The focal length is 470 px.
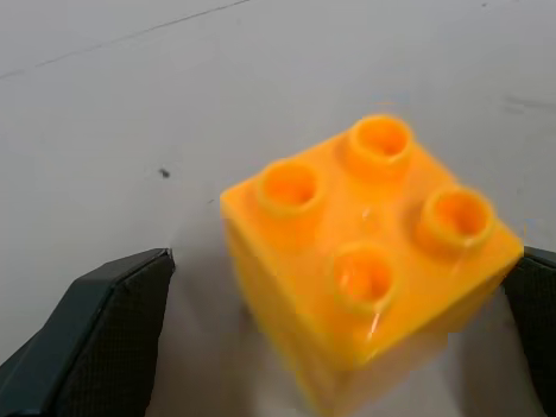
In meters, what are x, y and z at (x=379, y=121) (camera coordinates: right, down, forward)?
(0.018, -0.015, 0.082)

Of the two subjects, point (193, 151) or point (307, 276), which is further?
point (193, 151)

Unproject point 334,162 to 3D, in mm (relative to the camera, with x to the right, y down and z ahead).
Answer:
(10, -8, 79)

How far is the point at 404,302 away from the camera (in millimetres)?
65

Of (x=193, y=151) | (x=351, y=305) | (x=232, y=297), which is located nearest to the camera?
(x=351, y=305)

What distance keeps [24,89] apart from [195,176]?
0.221 feet

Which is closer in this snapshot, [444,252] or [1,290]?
[444,252]

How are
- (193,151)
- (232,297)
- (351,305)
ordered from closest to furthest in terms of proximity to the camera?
(351,305) < (232,297) < (193,151)

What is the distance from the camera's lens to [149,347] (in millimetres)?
85

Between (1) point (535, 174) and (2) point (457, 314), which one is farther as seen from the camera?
(1) point (535, 174)

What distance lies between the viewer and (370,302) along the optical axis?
0.205 feet

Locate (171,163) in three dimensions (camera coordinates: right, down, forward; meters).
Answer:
(-0.028, -0.012, 0.125)

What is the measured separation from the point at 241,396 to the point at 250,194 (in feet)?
0.14

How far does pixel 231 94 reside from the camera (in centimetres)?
14.0

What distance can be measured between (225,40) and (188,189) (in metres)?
0.06

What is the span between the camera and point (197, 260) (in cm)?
10.6

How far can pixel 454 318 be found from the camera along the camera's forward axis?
0.243ft

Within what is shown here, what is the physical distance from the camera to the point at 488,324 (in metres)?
0.10

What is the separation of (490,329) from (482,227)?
0.04 metres

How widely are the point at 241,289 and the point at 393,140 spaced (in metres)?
0.04

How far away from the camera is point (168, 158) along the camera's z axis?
126mm

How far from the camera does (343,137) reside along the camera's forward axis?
0.08 meters

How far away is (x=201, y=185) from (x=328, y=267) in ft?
0.21
